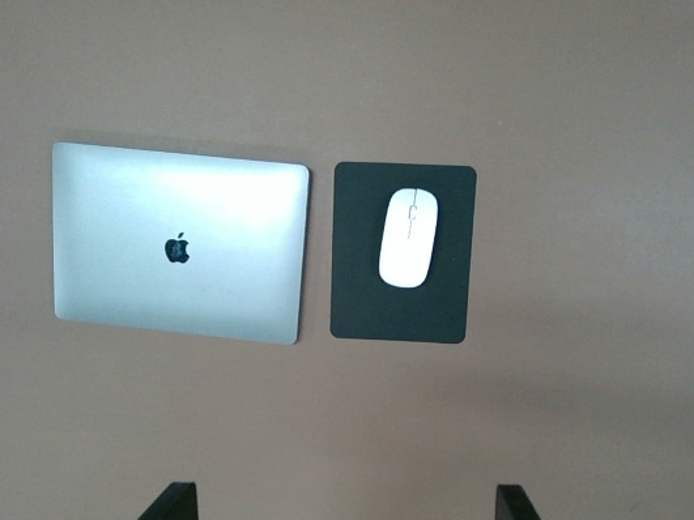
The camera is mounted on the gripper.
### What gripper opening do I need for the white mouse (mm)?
59mm

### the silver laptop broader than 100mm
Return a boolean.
true

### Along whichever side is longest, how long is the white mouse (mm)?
112mm

